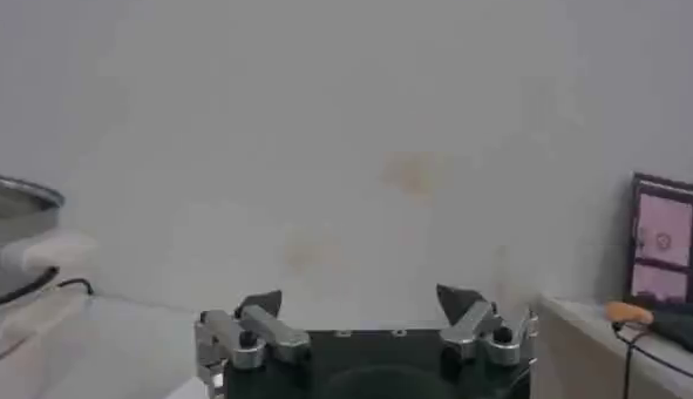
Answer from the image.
> Are the camera and the spot at (308,95) separated by more than 40 cm? True or false?
true
> Roughly how far is the spot at (453,356) from the spot at (449,208) in the actual scene?
58.3 cm
> Tell me the distance from the viewpoint to the spot at (217,200).
67.3 cm
> What is the distance between the camera and the spot at (94,154)?
65.9 cm
> Depth of the spot at (283,210) from the viewer?
67.9 cm
> Could you tell me how far apart the spot at (129,353) and the spot at (217,200) really are?
26.7 cm
> Report the depth value at the spot at (449,208).
69.4 cm
